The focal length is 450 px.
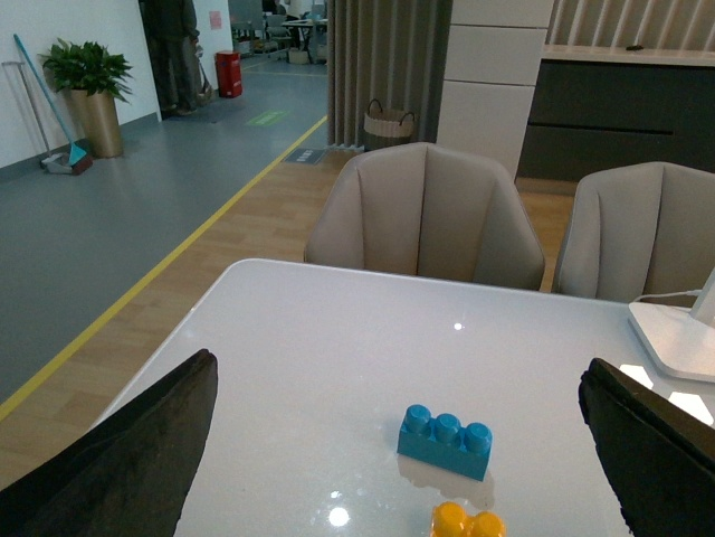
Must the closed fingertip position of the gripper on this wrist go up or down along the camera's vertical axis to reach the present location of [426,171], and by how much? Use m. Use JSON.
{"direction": "up", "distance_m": 0.214}

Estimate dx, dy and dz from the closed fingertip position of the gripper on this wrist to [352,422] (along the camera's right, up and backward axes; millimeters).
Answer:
(-14, -154, -428)

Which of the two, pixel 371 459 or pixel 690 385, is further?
pixel 690 385

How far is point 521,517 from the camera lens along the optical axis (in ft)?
1.410

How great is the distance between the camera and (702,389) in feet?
1.941

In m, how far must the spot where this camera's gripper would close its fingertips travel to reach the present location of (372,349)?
0.556

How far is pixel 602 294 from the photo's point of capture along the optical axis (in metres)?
0.824

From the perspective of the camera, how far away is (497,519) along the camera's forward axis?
37.4 centimetres

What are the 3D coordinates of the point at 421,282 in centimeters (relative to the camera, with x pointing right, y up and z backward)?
(12.2, -1.5, -83.9)

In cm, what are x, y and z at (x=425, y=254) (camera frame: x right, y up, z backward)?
(13.5, 3.9, -88.1)

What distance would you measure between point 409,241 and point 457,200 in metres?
0.119

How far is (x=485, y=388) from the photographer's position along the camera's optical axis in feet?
1.913

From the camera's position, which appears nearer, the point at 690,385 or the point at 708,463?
the point at 708,463

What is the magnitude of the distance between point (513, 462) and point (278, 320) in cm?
39.5

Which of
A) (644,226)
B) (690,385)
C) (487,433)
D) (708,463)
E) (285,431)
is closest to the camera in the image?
(708,463)

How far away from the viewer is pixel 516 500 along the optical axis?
0.444 meters

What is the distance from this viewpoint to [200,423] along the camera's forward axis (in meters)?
0.091

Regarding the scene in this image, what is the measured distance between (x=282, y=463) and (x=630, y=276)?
0.691 meters

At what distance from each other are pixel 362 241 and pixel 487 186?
0.842 feet

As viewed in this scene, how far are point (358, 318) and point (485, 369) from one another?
0.217 metres

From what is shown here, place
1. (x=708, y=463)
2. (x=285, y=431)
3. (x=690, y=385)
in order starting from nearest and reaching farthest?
(x=708, y=463)
(x=285, y=431)
(x=690, y=385)

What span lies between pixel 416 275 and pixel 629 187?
418 mm

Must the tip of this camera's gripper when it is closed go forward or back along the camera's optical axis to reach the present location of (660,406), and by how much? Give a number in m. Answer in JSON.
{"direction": "back", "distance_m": 0.019}

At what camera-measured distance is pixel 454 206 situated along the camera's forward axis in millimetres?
835

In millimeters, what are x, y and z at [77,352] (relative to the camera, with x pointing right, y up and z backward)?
(-1042, -292, -1650)

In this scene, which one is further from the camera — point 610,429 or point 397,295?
point 397,295

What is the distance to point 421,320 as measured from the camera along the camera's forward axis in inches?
28.72
